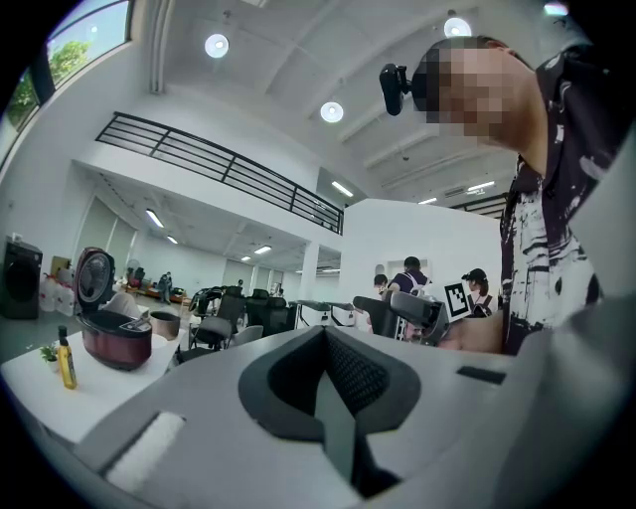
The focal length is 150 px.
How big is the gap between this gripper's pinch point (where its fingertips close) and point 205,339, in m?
2.203

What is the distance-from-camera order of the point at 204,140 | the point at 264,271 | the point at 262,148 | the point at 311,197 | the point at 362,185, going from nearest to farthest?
the point at 204,140
the point at 262,148
the point at 311,197
the point at 362,185
the point at 264,271

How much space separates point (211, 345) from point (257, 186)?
304.8 centimetres

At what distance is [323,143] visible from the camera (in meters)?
4.156

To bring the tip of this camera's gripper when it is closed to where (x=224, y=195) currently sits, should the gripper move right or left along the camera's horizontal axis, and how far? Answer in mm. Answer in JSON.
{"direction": "left", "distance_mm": 1710}

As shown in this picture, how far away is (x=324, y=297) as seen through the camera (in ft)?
21.090

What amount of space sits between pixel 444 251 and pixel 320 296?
5.386 m

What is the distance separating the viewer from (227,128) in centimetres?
250.6

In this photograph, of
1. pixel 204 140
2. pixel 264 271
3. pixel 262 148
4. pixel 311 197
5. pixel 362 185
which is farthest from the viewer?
pixel 264 271

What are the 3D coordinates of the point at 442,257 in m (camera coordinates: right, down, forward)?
(1.977, 0.083, 2.017)

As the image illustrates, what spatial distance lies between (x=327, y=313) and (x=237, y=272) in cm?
581.6

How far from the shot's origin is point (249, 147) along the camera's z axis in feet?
9.416

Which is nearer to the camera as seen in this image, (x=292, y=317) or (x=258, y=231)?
(x=292, y=317)

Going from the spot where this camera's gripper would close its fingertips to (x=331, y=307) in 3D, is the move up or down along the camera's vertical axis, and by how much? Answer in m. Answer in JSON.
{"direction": "down", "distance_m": 1.004}

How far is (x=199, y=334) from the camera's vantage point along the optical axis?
1401mm

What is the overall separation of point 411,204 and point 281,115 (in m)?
4.115

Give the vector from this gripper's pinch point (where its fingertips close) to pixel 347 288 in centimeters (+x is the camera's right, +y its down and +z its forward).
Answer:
(64.8, 80.7, 337.8)

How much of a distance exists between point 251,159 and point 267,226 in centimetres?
165.9

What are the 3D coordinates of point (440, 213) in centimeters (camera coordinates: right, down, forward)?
(213.0, -70.0, 217.7)

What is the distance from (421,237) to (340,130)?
445.5 cm

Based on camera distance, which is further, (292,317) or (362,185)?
(362,185)

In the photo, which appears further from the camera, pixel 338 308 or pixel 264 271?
pixel 264 271

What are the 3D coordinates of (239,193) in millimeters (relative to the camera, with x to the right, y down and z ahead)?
(-1486, -1110, 2490)

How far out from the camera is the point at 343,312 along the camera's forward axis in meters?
2.816

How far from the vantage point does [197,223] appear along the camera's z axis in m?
3.451

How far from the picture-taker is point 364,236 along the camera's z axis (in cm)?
346.8

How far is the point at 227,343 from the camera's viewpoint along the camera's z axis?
1351 millimetres
